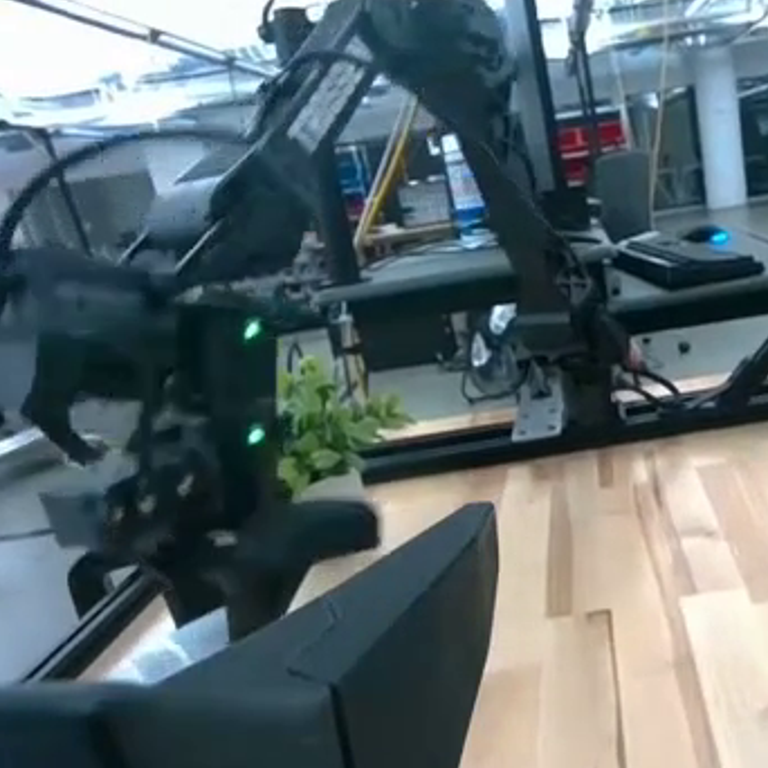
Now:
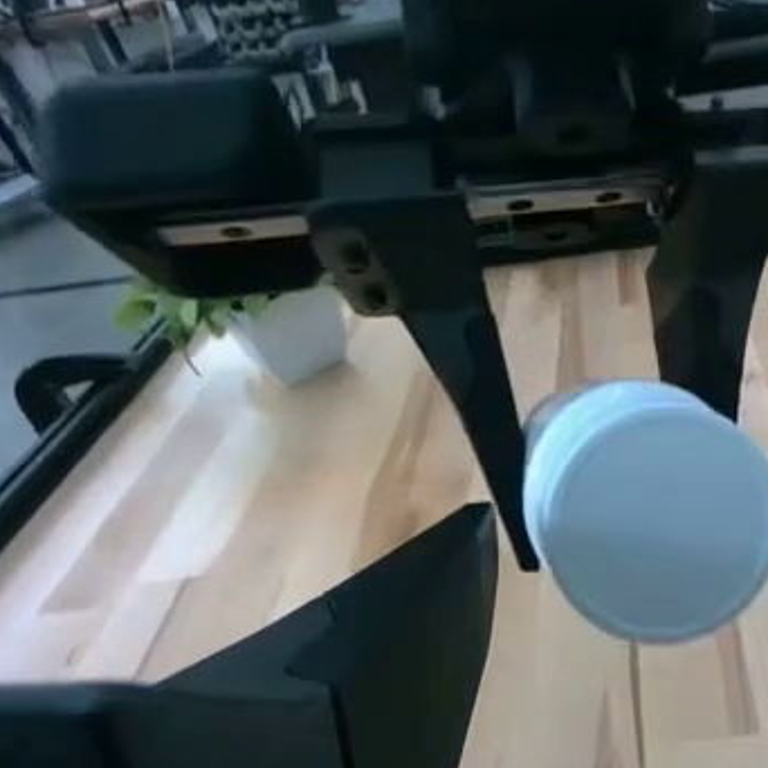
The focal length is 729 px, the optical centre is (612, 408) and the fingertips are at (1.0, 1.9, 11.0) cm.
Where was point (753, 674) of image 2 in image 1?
[720, 748]
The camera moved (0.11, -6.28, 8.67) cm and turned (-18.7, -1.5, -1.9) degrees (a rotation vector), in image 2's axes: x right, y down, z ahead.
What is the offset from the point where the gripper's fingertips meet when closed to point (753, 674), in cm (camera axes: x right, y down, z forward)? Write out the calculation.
Same point in image 1: (720, 748)
Lens distortion: small
With the camera's turn undone = (720, 748) rotated by (18.7, 1.5, 1.9) degrees = (723, 493)
Parallax in y = 493 - 674 = -181 px
Pixels from centre = 493 - 408 = 85 px
Depth = (focal length × move down - pixels from centre × move ahead) / parallax = (729 × (-6.28) - 85 × 8.67) / (-181) = (-4578.12 - 736.95) / (-181) = -5315.07 / (-181) = 29.4 cm
Right of the camera = (x - centre x) × depth / focal length = (753 - 612) × 29.4 / 729 = 5.7 cm
Down from the camera = (y - centre y) × depth / focal length = (674 - 408) × 29.4 / 729 = 10.7 cm
From the fingertips = (right, down, depth) - fingertips = (5.7, 10.7, 29.4) - (1.0, 1.9, 11.0) = (4.7, 8.8, 18.4) cm
If I closed now, would that point be between the fingertips? no
